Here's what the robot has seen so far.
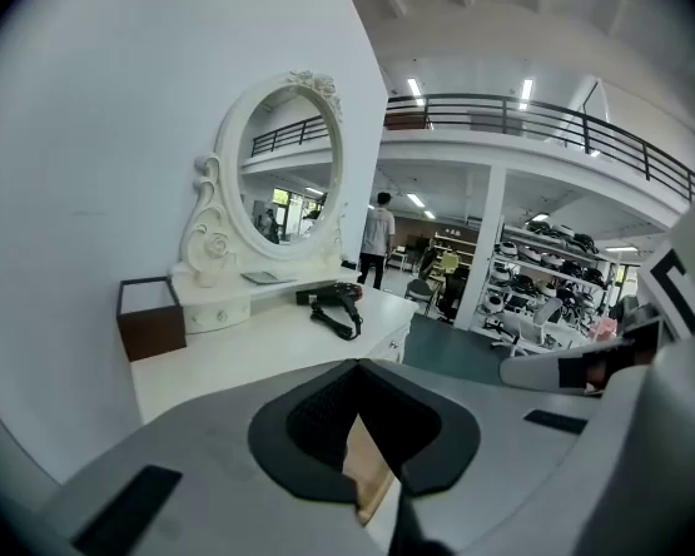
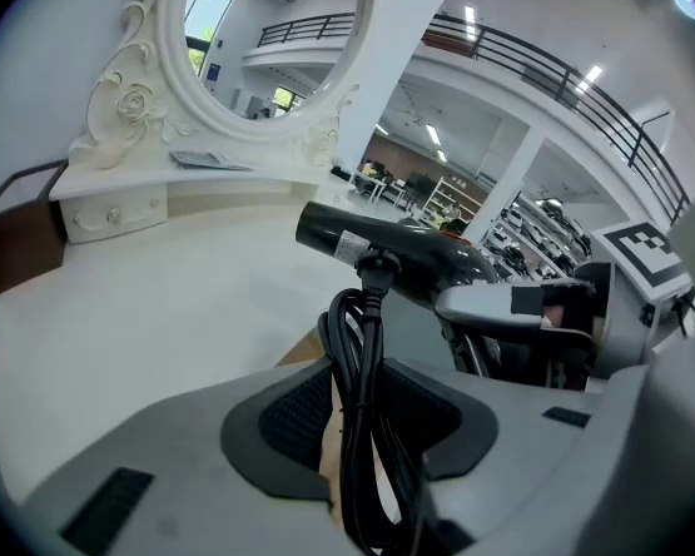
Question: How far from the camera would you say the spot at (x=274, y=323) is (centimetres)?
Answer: 22.0

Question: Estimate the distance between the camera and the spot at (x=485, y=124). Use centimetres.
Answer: 205.7

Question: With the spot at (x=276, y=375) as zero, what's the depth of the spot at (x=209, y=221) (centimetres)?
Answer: 21.6

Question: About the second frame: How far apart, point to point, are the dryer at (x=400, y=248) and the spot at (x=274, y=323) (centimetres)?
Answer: 16.8

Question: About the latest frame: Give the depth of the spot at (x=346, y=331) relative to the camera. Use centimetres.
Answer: 11.7

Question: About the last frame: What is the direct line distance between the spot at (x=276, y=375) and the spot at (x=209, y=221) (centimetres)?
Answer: 34.5

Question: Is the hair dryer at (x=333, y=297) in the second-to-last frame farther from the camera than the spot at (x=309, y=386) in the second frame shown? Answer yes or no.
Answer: yes

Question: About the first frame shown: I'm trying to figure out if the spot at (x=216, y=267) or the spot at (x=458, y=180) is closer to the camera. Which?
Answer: spot at (x=216, y=267)

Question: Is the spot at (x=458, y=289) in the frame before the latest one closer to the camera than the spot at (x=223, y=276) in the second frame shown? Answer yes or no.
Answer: no

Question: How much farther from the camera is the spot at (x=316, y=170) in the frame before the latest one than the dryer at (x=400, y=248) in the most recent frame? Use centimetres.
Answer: 54.7

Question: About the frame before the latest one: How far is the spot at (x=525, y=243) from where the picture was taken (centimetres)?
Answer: 207.0

